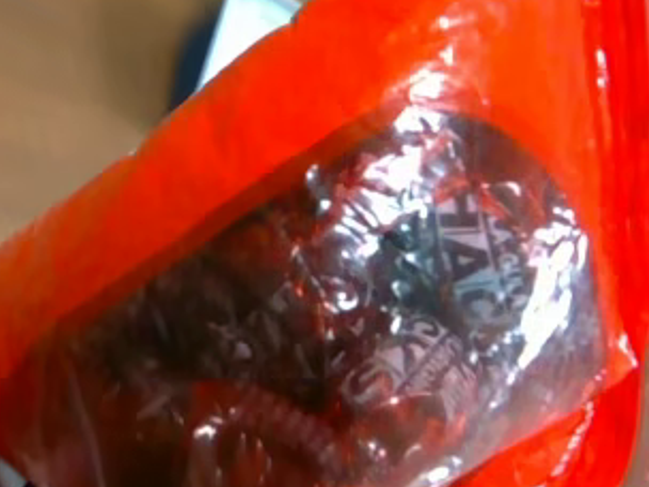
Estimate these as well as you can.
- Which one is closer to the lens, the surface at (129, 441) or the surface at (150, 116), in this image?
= surface at (129, 441)
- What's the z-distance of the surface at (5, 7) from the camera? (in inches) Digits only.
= 17
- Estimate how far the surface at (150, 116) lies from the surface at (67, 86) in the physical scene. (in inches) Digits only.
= 3
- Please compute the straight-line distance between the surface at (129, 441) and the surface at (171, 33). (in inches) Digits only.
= 21
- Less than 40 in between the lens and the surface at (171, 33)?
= yes
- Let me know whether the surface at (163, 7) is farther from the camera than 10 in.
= yes
